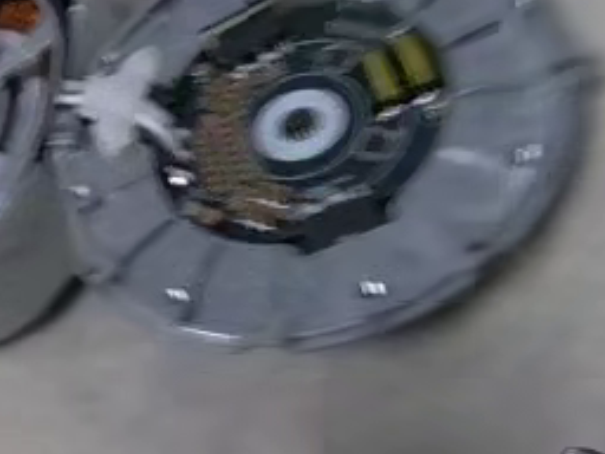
**Question:** Need depth of the spot at pixel (x=50, y=195) from the camera. Measure in meters.
**Answer:** 0.178 m

**Question:** How far are the spot at pixel (x=152, y=206) and the spot at pixel (x=50, y=195) from each other? Measure in meters.
**Answer:** 0.028 m

**Question:** Is the spot at pixel (x=86, y=133) nearer the camera than the spot at pixel (x=440, y=143) is?
**Answer:** nope

**Question:** please estimate depth for the spot at pixel (x=584, y=145)
Measure in meters.
**Answer:** 0.144 m

**Question:** Report the depth value at the spot at pixel (x=431, y=247). Measure in meters.
**Answer:** 0.142 m

**Question:** How far does the camera sit from the spot at pixel (x=152, y=206)? Measure in meters.
**Answer:** 0.162 m

**Question:** Depth to the spot at pixel (x=436, y=79), please. Measure in meters.
**Answer:** 0.154 m

